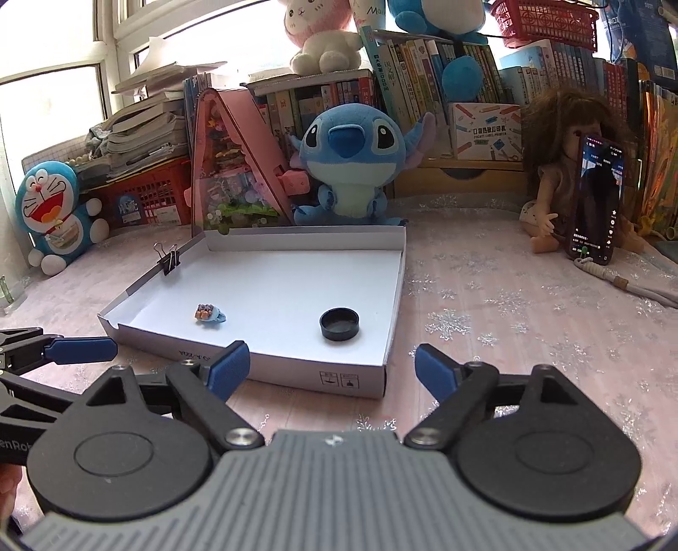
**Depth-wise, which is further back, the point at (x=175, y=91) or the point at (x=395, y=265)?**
The point at (x=175, y=91).

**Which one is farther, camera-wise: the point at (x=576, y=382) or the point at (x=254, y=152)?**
The point at (x=254, y=152).

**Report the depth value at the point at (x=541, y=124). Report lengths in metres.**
About 0.326 m.

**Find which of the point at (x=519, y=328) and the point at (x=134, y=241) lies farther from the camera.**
The point at (x=134, y=241).

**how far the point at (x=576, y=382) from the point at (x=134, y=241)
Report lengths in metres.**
About 0.715 m.

